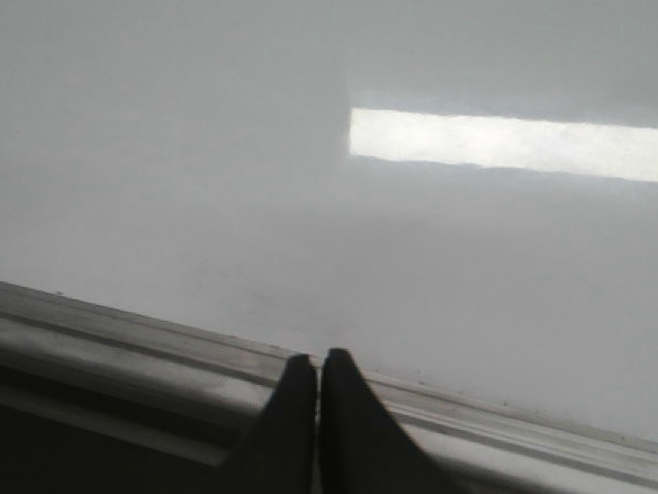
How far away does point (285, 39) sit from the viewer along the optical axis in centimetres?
23.4

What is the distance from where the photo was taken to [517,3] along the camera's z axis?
22.1cm

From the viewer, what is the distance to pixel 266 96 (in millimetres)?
233

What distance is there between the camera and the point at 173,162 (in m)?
0.23

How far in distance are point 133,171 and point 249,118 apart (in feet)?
0.18

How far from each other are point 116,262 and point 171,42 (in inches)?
3.90

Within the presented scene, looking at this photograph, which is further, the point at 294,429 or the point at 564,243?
the point at 564,243

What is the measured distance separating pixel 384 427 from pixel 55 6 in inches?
9.93

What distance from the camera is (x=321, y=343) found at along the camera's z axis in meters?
0.21

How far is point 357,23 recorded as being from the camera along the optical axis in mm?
229

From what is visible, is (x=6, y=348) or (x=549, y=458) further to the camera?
(x=6, y=348)

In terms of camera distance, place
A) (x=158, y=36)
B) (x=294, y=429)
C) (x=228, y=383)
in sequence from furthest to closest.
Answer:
(x=158, y=36), (x=228, y=383), (x=294, y=429)

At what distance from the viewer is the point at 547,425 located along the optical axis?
0.669ft

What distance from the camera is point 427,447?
0.21 metres

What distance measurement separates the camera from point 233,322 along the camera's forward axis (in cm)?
21.9

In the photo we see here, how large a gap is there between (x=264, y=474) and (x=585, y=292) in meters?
0.17

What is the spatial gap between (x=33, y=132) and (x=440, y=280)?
18.7cm

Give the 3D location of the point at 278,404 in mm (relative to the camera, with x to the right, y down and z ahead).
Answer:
(-8, 26, 91)

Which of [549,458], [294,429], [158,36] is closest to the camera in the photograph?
[294,429]

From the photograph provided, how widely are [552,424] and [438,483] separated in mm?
154

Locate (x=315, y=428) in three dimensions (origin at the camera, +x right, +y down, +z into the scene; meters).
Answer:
(-0.002, 0.031, 0.095)

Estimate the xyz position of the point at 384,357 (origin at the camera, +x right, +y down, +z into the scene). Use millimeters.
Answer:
(21, 42, 212)

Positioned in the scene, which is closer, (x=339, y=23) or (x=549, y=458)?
(x=549, y=458)
